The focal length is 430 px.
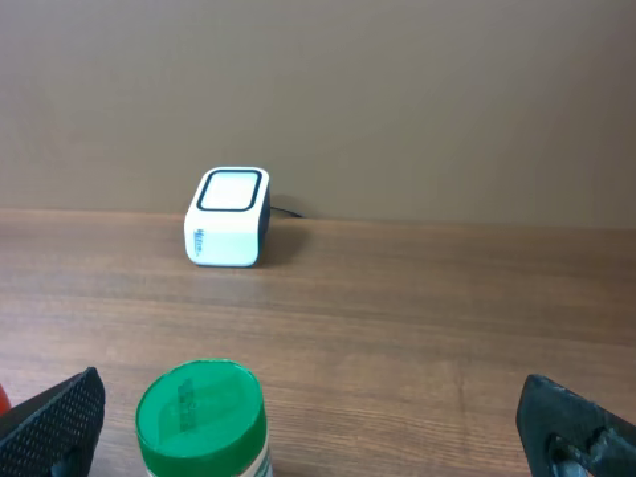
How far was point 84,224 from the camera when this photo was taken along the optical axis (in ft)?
2.105

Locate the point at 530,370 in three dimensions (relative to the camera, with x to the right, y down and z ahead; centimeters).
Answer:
(17.6, 10.9, 35.7)

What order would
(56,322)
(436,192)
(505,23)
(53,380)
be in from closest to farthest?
1. (53,380)
2. (56,322)
3. (505,23)
4. (436,192)

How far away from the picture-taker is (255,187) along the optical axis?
1.775ft

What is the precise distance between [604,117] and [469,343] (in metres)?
0.358

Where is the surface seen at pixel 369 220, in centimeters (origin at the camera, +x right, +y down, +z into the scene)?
(7.4, -2.6, 63.3)

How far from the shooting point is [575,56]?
506mm

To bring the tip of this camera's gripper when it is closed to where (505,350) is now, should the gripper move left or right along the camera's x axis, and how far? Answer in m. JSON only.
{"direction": "right", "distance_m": 0.167}

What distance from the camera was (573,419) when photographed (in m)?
0.077

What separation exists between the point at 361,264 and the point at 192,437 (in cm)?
34.3

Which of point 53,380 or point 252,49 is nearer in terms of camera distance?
point 53,380

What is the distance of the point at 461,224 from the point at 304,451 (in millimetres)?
425

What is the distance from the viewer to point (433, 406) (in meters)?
0.325

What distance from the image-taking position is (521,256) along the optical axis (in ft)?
1.743

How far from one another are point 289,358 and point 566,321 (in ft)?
0.880

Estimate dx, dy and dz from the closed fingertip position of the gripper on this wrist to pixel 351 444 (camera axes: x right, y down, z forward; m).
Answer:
(0.025, 0.107, 0.201)

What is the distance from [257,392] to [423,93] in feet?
1.469

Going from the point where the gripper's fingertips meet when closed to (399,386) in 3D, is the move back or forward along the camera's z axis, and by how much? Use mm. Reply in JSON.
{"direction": "forward", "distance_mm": 249}

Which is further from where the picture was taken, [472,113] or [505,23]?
[472,113]

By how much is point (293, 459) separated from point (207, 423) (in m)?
0.101

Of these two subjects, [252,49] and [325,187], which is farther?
[325,187]

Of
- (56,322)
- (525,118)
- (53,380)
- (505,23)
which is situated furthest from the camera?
(525,118)

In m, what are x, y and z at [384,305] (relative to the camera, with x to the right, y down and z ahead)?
(0.068, 0.069, 0.444)

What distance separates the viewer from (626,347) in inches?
15.00

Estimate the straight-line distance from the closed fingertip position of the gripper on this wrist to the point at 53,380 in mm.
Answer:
347

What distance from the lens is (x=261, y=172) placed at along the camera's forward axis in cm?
56.2

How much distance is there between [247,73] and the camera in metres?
0.564
